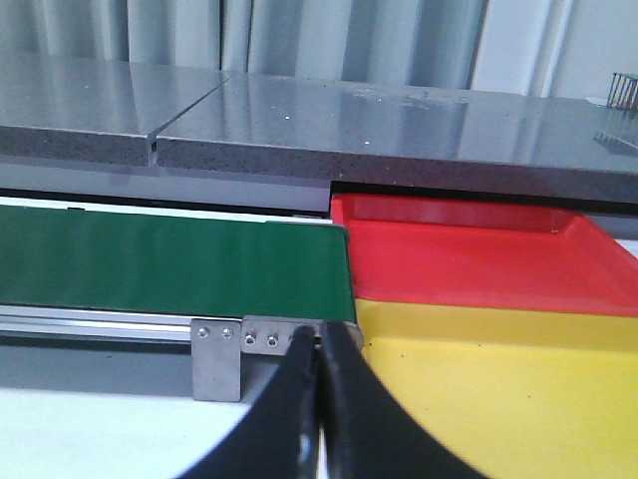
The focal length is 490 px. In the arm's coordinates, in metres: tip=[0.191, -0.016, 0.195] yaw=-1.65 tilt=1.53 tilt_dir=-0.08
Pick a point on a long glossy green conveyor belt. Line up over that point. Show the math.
Long glossy green conveyor belt: pixel (65, 258)
Spot straight below the gripper: below the image
Error right in the image ≈ -0.193 m
Error up in the image ≈ 0.240 m
Image right, in the arm's axes = (cos(yaw), sin(yaw)) = (cos(-1.65), sin(-1.65)) = (-0.079, -0.997)
Image up, in the arm's axes = (-sin(yaw), cos(yaw)) = (0.997, -0.079)
Move = error right × image right + error up × image up = -0.193 × (-0.079, -0.997) + 0.240 × (0.997, -0.079) = (0.255, 0.173) m
New position = tip + move = (0.191, -0.016) + (0.255, 0.173) = (0.446, 0.157) m
Distance to move = √(0.255² + 0.173²) = 0.308 m
Lined up before the move (within 0.02 m)? 0.308 ≥ 0.02, so no
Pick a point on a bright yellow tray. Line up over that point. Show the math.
Bright yellow tray: pixel (528, 393)
Spot straight below the gripper: below the image
Error right in the image ≈ 0.160 m
Error up in the image ≈ 0.201 m
Image right, in the arm's axes = (cos(yaw), sin(yaw)) = (cos(-1.65), sin(-1.65)) = (-0.079, -0.997)
Image up, in the arm's axes = (-sin(yaw), cos(yaw)) = (0.997, -0.079)
Move = error right × image right + error up × image up = 0.160 × (-0.079, -0.997) + 0.201 × (0.997, -0.079) = (0.188, -0.175) m
New position = tip + move = (0.191, -0.016) + (0.188, -0.175) = (0.379, -0.191) m
Distance to move = √(0.188² + (-0.175)²) = 0.257 m
Lined up before the move (within 0.02 m)? 0.257 ≥ 0.02, so no
